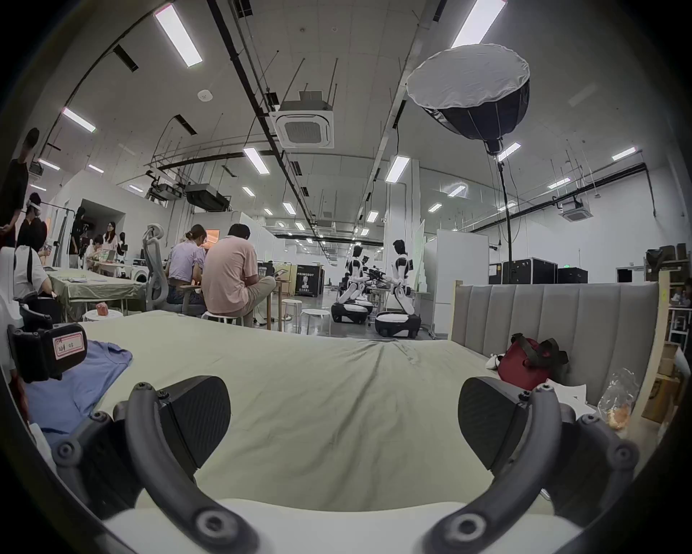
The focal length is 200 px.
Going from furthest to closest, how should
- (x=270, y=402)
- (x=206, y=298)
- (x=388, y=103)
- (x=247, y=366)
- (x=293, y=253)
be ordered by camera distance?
(x=293, y=253) → (x=388, y=103) → (x=206, y=298) → (x=247, y=366) → (x=270, y=402)

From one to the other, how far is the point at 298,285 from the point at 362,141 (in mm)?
5331

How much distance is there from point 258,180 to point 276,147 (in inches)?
129.77

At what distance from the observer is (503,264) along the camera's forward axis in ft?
11.71

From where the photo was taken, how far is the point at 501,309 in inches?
28.47

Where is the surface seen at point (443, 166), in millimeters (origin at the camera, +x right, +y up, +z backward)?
(3194, 3594, -5556)

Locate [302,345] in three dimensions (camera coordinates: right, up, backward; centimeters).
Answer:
(-19.7, -31.2, -89.1)

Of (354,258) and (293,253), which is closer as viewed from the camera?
(354,258)

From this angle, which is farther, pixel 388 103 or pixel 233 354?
pixel 388 103

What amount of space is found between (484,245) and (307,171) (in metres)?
5.91

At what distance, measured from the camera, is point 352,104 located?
359.2 cm

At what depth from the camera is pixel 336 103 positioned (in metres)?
3.57

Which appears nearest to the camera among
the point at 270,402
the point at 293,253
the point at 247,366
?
the point at 270,402

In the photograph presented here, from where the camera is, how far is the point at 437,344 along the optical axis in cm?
102.8

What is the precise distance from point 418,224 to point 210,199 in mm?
6728

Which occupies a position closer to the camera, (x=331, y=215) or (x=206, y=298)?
(x=206, y=298)

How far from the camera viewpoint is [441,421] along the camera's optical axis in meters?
0.37

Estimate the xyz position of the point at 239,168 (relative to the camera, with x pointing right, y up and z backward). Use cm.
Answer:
(-368.4, 377.3, -591.6)

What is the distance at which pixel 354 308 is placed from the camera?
381.0 centimetres

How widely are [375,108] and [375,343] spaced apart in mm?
4964

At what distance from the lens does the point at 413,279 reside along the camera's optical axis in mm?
3475

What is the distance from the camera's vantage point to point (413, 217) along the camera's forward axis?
5912mm

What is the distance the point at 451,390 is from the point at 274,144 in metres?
4.74
